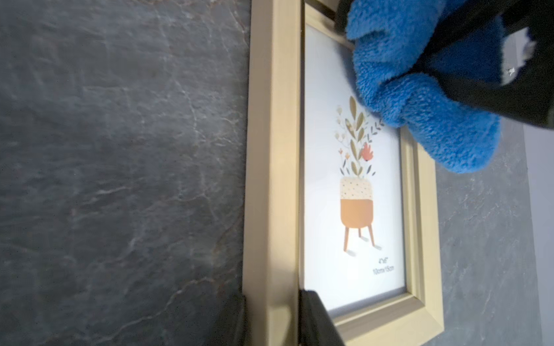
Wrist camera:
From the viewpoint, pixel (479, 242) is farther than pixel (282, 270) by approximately 16 cm.
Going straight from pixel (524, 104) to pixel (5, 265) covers 18 cm.
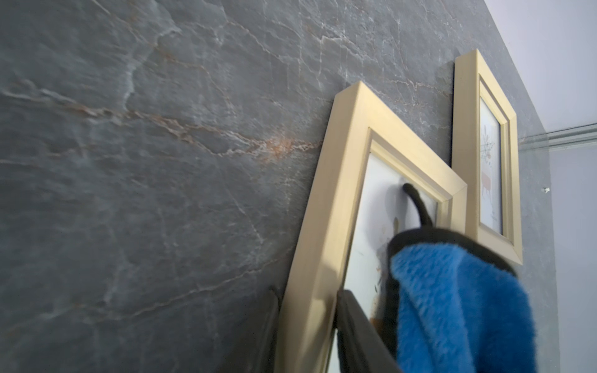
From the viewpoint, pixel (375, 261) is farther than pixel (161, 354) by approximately 4 cm.
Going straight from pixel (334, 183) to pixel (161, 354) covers 9 cm.
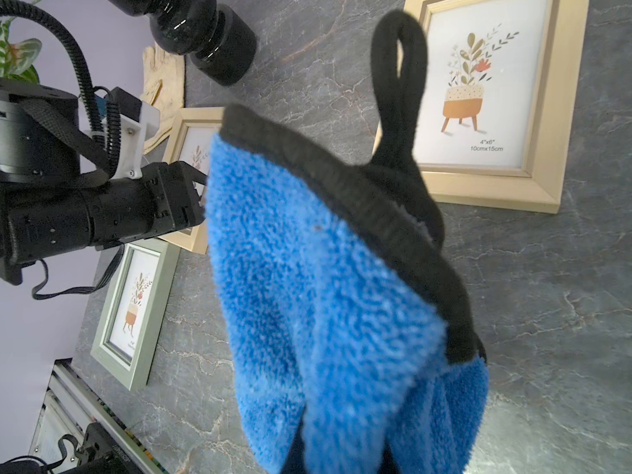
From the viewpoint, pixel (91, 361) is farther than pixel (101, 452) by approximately 9 cm.
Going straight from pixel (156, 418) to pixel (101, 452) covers 12 cm.
